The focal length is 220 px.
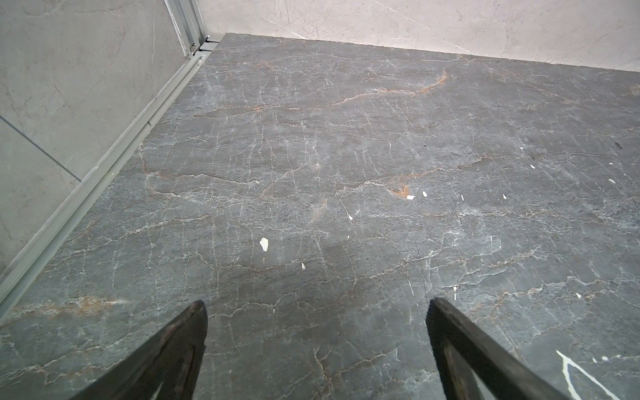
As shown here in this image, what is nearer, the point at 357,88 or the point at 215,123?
the point at 215,123

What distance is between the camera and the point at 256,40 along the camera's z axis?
0.358 meters

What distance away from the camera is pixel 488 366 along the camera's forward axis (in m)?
0.062

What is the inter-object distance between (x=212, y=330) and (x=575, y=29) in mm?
564

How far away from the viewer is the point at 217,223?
0.583 ft

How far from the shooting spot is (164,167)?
0.690ft

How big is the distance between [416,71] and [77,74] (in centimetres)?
39.6

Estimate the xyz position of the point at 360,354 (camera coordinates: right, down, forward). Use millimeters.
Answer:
(25, 91, 133)

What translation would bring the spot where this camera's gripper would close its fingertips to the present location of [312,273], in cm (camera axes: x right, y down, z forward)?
(-0.5, 0.4, 6.3)

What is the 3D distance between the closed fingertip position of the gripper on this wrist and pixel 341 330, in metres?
0.056

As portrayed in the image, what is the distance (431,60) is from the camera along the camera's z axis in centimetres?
33.8

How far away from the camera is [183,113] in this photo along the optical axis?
0.849 feet

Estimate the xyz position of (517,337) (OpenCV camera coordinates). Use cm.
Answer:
(12.5, 8.6, 14.0)

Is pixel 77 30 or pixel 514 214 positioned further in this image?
pixel 77 30

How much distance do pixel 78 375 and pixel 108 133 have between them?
220 mm

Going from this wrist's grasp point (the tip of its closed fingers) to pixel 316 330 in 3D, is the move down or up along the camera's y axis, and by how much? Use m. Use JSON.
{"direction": "down", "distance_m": 0.031}

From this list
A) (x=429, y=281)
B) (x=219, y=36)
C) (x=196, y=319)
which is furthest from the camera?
(x=219, y=36)

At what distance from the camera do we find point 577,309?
0.493 ft

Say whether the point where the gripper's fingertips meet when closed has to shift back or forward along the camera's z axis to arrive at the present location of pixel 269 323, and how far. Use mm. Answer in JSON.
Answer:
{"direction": "forward", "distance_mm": 45}

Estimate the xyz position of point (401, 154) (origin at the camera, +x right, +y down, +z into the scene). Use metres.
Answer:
(0.083, -0.035, 0.225)

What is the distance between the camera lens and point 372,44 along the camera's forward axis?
0.357m

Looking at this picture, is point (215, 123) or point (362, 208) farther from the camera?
point (215, 123)

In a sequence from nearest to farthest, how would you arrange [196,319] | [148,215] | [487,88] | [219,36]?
1. [196,319]
2. [148,215]
3. [487,88]
4. [219,36]

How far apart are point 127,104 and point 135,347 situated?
0.260 m

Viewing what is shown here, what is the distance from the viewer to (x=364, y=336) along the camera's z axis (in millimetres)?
138

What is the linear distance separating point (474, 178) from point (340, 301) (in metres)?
0.166

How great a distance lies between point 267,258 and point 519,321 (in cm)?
17.2
